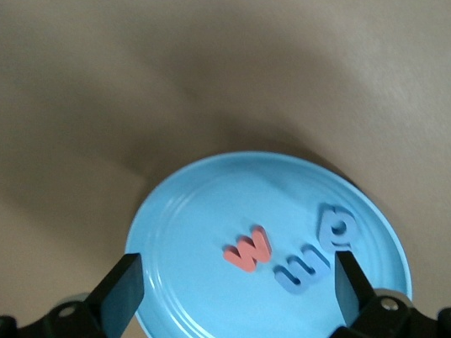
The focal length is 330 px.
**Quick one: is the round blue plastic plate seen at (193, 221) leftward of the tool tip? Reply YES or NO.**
YES

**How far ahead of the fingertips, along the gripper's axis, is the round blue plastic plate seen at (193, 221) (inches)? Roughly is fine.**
3 inches

